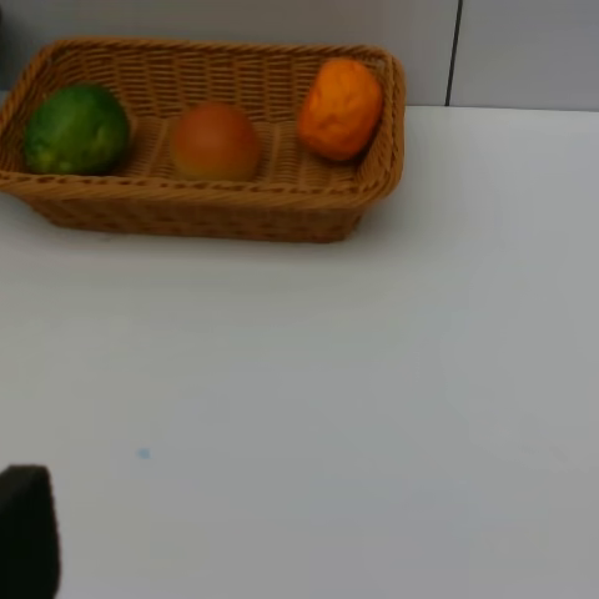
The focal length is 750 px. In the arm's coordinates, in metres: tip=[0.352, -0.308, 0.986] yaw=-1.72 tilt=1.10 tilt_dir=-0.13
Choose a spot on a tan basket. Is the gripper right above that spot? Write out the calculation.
Tan basket: pixel (199, 212)
Going straight down, the gripper lands: below the image
Offset right in the image ≈ -0.088 m
Offset up in the image ≈ 0.338 m
Image right, in the arm's axes = (cos(yaw), sin(yaw)) = (cos(-1.72), sin(-1.72)) = (-0.149, -0.989)
Image up, in the arm's axes = (-sin(yaw), cos(yaw)) = (0.989, -0.149)
Move = offset right × image right + offset up × image up = -0.088 × (-0.149, -0.989) + 0.338 × (0.989, -0.149) = (0.347, 0.037) m
Goal = tip + move = (0.352, -0.308) + (0.347, 0.037) = (0.699, -0.271) m
Length of the move = √(0.347² + 0.037²) = 0.349 m
Lined up (within 0.02 m)? 0.349 ≥ 0.02, so no
